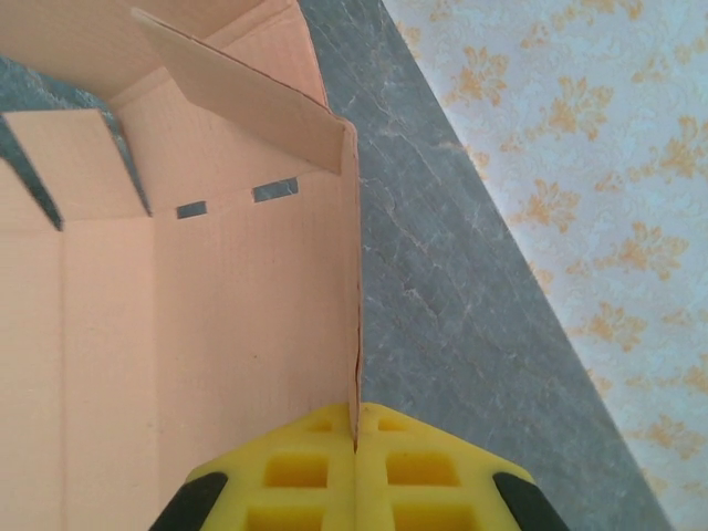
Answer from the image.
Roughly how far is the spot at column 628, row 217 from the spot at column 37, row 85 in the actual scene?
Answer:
Around 17.4 in.
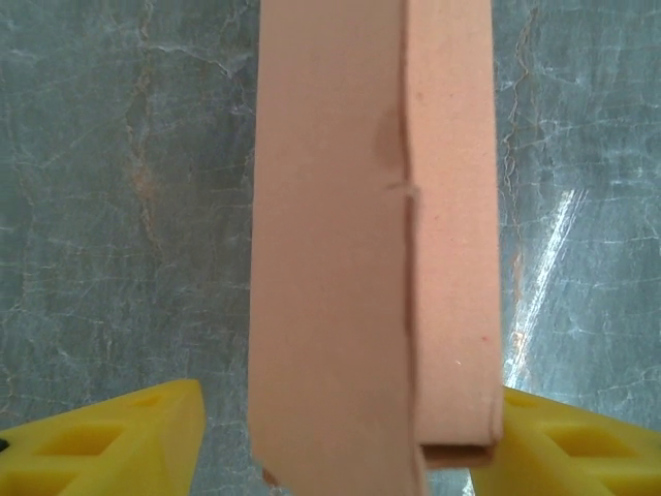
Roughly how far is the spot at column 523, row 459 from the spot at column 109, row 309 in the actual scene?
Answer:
Around 6.5 in.
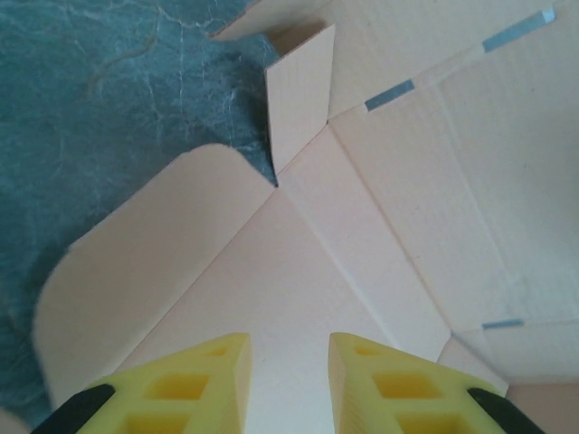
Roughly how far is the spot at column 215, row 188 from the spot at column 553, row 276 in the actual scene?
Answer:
Around 6.5 in.
